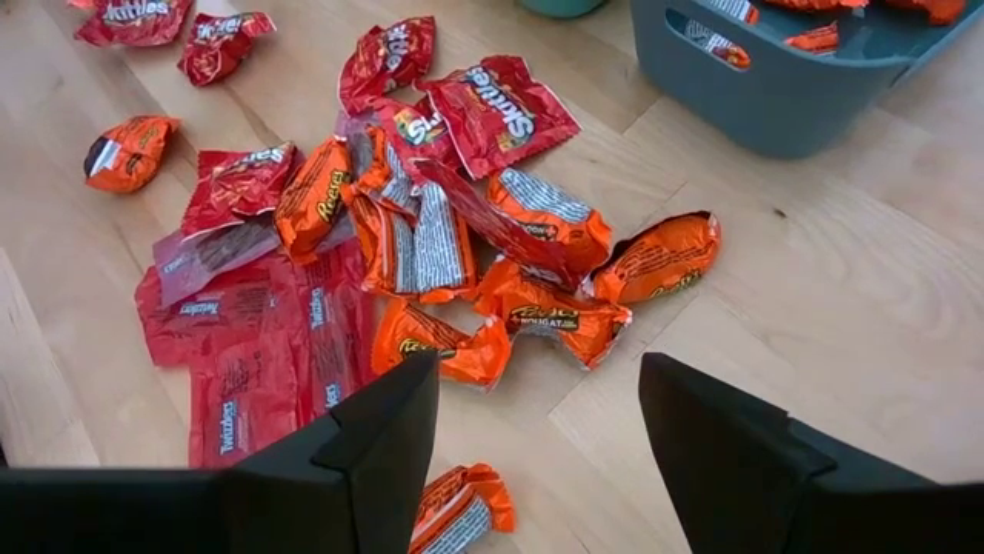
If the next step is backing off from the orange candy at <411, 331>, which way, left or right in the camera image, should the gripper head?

right

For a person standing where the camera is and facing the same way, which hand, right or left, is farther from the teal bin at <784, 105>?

left

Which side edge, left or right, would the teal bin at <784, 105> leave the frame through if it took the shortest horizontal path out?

right

